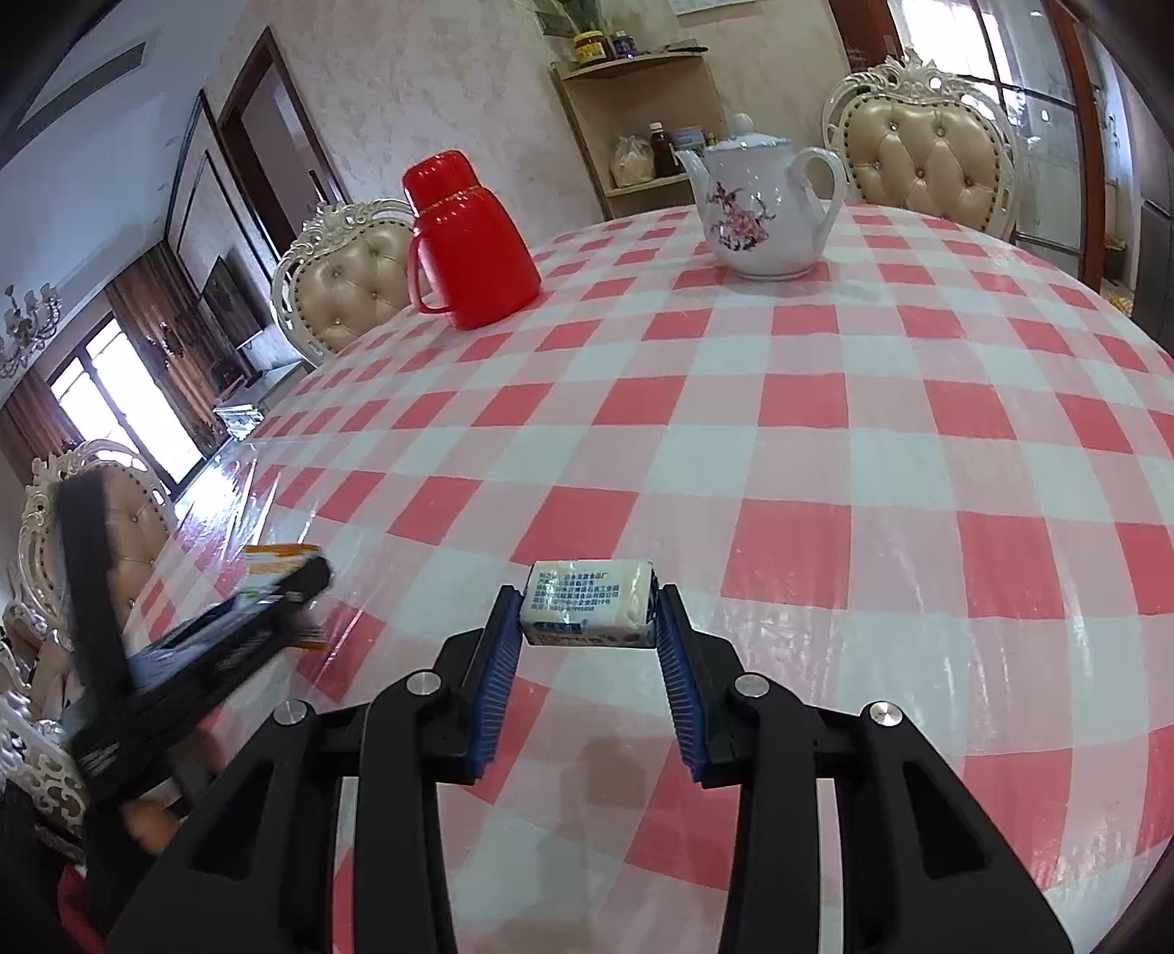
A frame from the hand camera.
<question>Which object has the smaller footprint in reality, the small white wrapped bar or the red thermos jug?</question>
<answer>small white wrapped bar</answer>
<question>In terms of the image's left and right, which way does the white flowered teapot go to reach the red thermos jug?</question>
<answer>left</answer>
<question>For the white flowered teapot to reach the small white wrapped bar, which depth direction relative to the camera is needed: farther or closer?</question>
<answer>closer</answer>
<question>If a person carried the small white wrapped bar to the red thermos jug, would they be moving it farther from the camera or closer to the camera?</question>
<answer>farther</answer>
<question>Vertical direction only, in the image: which way is the red thermos jug from the small white wrapped bar, up or down?</question>
<answer>up</answer>
<question>Which vertical direction in the frame gets the white flowered teapot over to the small white wrapped bar?</question>
<answer>down</answer>
